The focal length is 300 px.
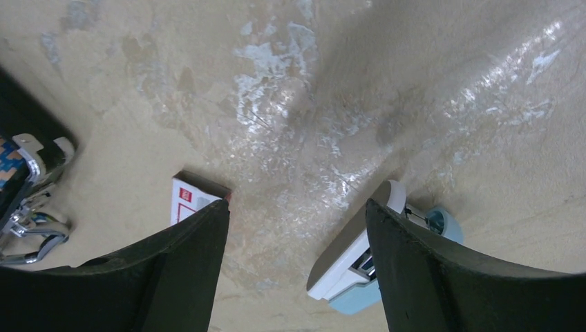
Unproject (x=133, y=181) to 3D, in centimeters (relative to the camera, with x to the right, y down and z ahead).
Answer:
(-13.0, 0.9, 23.4)

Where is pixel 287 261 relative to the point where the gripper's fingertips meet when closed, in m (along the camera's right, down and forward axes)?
(-0.007, 0.046, 0.089)

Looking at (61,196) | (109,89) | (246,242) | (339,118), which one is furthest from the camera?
(61,196)

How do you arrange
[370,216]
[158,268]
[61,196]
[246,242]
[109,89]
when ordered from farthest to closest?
[61,196]
[246,242]
[109,89]
[370,216]
[158,268]

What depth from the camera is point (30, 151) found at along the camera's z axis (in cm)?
19.3

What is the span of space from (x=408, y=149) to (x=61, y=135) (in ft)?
0.785

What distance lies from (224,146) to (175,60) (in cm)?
5.7

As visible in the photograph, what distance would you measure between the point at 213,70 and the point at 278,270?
0.161 metres

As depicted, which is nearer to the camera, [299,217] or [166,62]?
[166,62]

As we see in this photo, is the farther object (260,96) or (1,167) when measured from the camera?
(1,167)

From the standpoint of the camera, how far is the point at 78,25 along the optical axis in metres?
0.176

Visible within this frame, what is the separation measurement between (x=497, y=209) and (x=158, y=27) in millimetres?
216

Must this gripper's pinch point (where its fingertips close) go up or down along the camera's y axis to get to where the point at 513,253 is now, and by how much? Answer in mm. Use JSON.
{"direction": "down", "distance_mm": 25}

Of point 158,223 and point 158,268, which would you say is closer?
point 158,268

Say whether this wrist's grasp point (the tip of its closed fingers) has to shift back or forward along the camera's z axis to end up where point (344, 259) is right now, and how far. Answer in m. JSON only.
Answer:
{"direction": "forward", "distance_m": 0.034}

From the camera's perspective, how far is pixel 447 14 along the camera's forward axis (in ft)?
0.422

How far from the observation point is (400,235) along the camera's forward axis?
0.100 meters

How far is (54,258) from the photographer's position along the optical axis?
333mm

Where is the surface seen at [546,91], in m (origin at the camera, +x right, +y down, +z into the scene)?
(0.112, -0.035, 0.134)

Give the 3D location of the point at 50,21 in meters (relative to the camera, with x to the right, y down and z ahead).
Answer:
(-0.150, -0.090, 0.180)

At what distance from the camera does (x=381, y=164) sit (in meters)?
0.174

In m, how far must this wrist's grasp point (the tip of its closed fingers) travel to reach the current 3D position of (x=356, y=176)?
0.055

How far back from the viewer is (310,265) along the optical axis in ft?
0.763

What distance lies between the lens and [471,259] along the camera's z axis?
3.01 inches

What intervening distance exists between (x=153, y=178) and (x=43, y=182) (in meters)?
0.081

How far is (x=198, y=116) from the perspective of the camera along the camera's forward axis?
188 millimetres
